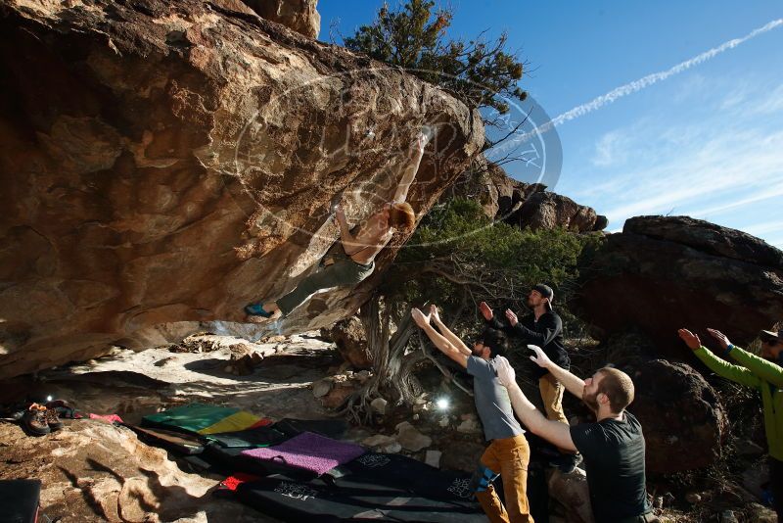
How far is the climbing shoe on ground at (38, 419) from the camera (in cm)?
418.0
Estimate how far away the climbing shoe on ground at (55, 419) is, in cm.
433.6
